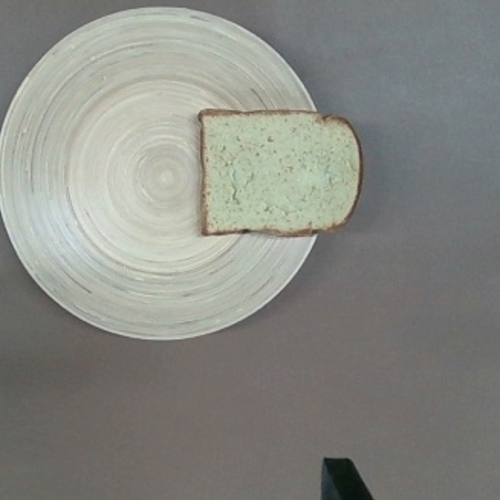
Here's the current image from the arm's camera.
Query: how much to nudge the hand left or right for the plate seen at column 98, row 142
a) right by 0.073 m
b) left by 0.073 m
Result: b
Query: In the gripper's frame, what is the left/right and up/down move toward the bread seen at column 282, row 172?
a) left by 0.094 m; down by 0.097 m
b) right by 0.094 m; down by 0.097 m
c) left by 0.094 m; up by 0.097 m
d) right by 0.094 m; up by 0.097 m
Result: d
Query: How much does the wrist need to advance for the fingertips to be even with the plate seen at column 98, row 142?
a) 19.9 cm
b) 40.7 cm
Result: b
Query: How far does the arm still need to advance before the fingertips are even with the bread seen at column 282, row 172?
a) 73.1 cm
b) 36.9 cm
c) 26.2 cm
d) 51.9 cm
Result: b
